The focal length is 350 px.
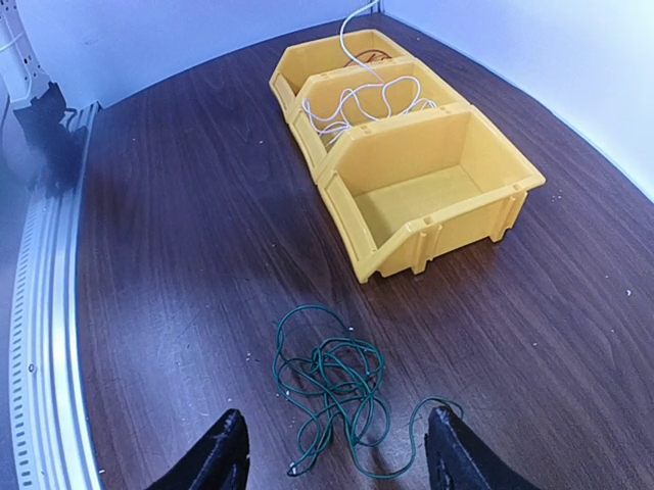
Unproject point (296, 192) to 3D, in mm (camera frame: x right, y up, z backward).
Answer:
(-39, 56, -382)

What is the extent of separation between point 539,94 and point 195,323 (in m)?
0.600

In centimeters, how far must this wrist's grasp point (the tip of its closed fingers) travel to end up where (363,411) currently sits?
17.2

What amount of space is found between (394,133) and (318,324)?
188 millimetres

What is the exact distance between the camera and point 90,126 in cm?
56.0

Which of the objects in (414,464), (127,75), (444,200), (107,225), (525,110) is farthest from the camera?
(127,75)

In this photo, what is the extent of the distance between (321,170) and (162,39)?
57.7cm

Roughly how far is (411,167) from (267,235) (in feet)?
0.548

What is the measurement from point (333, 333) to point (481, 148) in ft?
0.765

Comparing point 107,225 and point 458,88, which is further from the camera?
point 458,88

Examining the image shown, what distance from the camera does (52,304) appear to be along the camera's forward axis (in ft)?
1.066

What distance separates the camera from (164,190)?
411 millimetres

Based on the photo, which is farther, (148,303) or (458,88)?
(458,88)

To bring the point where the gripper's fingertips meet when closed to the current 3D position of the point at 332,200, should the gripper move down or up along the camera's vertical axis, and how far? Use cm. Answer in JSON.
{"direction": "up", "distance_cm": 9.4}

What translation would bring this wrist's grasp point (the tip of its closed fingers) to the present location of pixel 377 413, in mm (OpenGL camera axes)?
(33, -77, -151)

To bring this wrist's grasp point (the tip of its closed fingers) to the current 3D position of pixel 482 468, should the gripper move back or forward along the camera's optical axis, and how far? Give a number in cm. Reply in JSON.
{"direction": "back", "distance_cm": 3.4}

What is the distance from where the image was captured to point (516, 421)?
0.223 m

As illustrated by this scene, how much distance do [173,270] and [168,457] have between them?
189 mm

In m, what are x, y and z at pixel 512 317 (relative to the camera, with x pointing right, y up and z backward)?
(0.159, -0.066, -0.273)

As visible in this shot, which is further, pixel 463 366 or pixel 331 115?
pixel 331 115

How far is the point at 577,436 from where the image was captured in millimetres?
203

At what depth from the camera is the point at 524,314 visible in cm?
27.3

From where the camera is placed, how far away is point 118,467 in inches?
8.77

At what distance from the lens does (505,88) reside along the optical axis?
1.568 ft

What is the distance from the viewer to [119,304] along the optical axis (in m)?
0.320

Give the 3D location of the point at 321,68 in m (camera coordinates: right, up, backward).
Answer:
(-0.016, 0.264, -0.482)

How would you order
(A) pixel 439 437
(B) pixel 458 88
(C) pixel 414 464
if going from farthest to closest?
(B) pixel 458 88
(C) pixel 414 464
(A) pixel 439 437
